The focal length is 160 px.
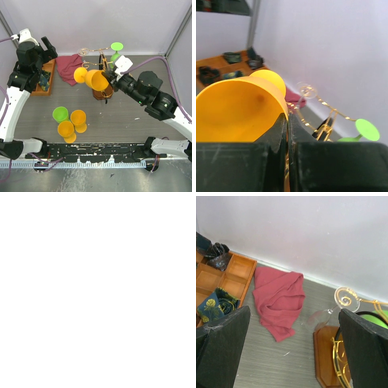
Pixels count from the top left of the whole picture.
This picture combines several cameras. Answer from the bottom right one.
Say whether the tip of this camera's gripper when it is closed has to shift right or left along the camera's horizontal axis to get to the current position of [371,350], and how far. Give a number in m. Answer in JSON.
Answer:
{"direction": "right", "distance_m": 0.042}

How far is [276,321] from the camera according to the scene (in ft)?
1.758

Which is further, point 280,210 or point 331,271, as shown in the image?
point 331,271

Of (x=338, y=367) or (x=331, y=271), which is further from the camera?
(x=331, y=271)

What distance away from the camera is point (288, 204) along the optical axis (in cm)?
45.9

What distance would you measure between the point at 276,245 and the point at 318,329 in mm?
355

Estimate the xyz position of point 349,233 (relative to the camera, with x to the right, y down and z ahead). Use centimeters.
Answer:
(18.8, -19.2, 51.1)

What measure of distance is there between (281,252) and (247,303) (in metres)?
0.238

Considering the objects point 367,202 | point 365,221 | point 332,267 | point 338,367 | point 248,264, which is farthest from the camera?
point 332,267

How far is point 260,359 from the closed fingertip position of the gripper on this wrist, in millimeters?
406

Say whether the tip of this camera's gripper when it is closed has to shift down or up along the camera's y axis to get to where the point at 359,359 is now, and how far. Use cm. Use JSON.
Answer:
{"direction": "down", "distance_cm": 2.7}

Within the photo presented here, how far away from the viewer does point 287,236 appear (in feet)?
1.828

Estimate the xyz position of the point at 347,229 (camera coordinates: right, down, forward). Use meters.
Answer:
(0.177, -0.201, 0.499)

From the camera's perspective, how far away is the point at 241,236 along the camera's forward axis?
1.928 ft

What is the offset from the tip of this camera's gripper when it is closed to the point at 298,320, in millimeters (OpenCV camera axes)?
(23, 89, 446)

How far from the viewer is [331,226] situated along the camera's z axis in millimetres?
497

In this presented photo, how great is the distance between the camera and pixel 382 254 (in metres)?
0.558

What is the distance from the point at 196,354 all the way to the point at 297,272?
65.4cm

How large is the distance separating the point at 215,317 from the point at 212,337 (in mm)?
406

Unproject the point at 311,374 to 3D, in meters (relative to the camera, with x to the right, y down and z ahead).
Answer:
(0.066, 0.276, 0.520)

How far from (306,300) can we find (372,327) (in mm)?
553

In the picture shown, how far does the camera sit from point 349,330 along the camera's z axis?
119 mm

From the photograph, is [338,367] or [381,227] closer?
[381,227]

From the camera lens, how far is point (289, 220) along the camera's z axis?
1.656 feet

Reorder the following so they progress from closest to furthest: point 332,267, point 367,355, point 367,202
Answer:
point 367,355, point 367,202, point 332,267

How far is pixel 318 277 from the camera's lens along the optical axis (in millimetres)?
721

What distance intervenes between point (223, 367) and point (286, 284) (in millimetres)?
525
